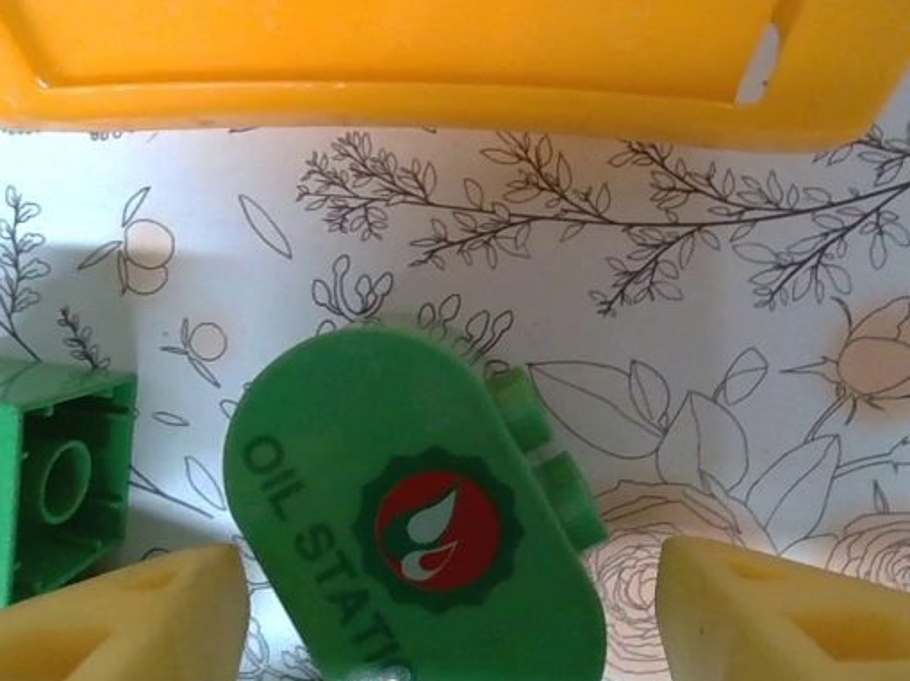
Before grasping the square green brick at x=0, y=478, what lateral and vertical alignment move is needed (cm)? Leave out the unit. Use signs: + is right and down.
[-6.2, -1.0]
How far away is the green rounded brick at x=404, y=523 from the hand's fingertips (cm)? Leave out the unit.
1.0
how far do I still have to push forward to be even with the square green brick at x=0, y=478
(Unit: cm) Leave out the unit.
0.7
